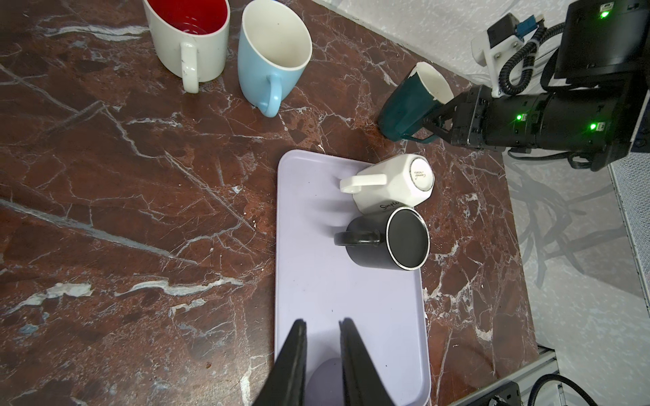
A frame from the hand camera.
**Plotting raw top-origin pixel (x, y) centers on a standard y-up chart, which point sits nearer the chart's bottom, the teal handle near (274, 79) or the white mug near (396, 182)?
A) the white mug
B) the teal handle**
B) the teal handle

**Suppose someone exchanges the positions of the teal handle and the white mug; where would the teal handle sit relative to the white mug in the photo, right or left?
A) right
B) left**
A) right

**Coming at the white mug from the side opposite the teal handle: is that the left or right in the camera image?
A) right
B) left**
A) right

